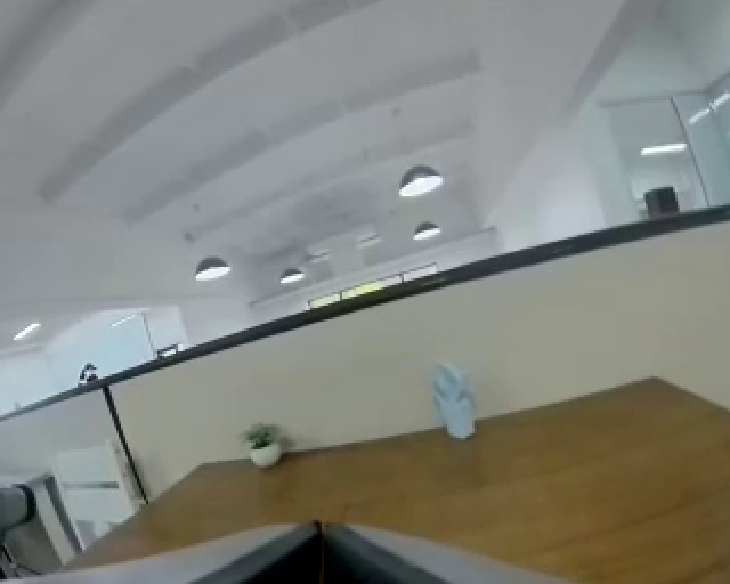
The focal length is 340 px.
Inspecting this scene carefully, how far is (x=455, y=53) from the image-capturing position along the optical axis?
12.055ft

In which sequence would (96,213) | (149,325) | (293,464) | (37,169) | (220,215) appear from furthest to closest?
(149,325), (220,215), (96,213), (37,169), (293,464)

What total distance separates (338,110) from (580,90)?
2741 millimetres

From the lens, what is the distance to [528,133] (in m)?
3.541

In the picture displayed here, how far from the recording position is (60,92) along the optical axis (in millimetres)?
2310

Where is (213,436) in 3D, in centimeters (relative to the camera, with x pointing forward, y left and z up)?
(71.4, 35.9, -33.7)

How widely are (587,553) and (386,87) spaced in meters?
4.630

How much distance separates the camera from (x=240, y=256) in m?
6.636

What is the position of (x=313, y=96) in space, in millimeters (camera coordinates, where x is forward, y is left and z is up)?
(3822, 552, 2287)

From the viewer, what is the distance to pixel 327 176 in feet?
17.786

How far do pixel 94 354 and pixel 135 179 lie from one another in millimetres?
4034

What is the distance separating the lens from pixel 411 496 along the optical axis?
39.8 cm

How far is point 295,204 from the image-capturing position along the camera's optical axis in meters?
5.771

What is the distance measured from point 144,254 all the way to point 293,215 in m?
2.674

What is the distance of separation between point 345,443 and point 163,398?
48.5cm

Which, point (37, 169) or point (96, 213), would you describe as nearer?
point (37, 169)

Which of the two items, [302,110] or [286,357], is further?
[302,110]

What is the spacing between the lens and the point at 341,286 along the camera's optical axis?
259.08 inches

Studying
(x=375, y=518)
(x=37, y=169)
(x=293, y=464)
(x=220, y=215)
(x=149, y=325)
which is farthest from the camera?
(x=149, y=325)

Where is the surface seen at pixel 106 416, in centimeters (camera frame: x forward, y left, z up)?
(79.5, 75.7, -34.1)

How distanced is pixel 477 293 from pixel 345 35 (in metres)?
3.632

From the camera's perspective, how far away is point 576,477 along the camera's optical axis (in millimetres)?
336

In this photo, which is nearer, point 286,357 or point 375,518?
point 375,518
